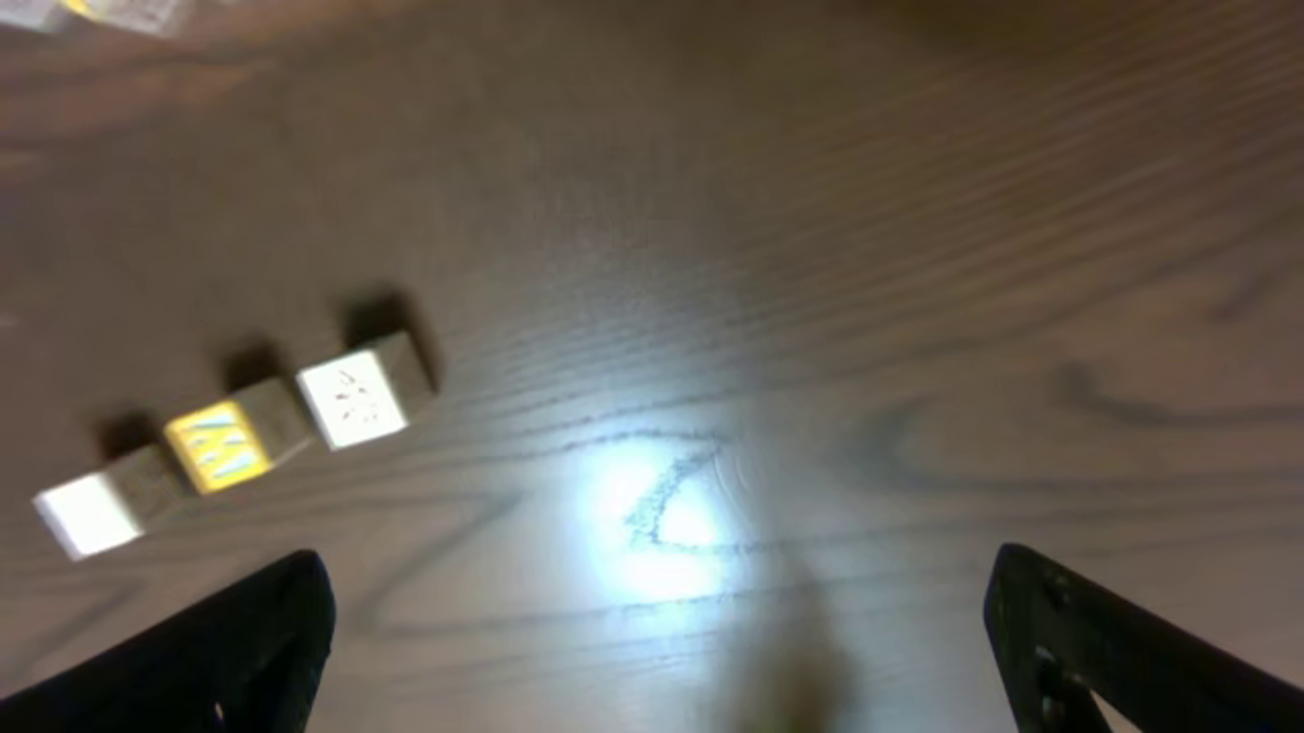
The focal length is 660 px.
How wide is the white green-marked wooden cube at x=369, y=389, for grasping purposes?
4 centimeters

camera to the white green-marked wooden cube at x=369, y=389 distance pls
23 centimeters

